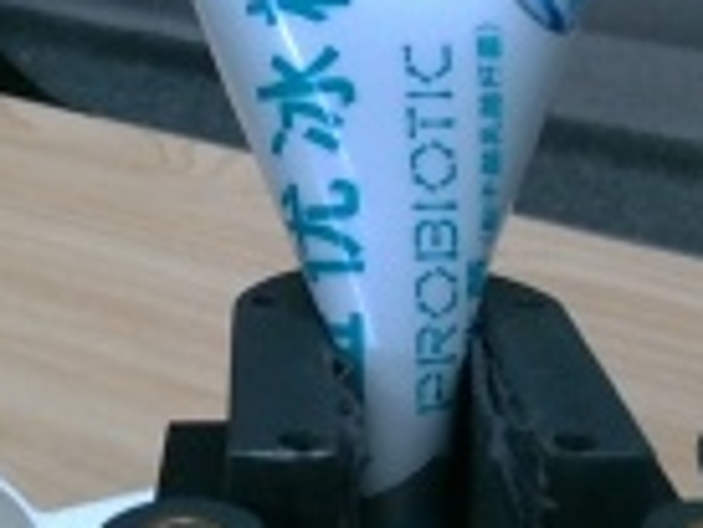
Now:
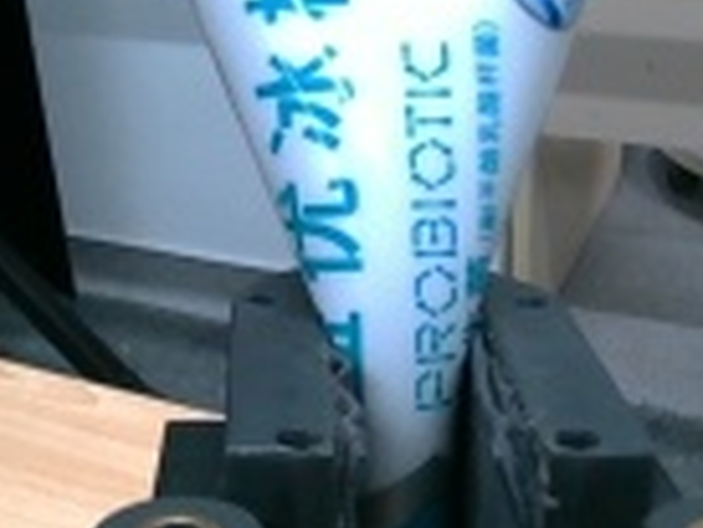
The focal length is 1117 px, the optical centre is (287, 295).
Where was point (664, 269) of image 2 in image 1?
out of view
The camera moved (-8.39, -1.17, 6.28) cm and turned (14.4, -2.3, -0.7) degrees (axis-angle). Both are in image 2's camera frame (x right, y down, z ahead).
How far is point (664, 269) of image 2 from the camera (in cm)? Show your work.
Match in image 1: out of view, so can't triangulate
Estimated depth: about 171.1 cm
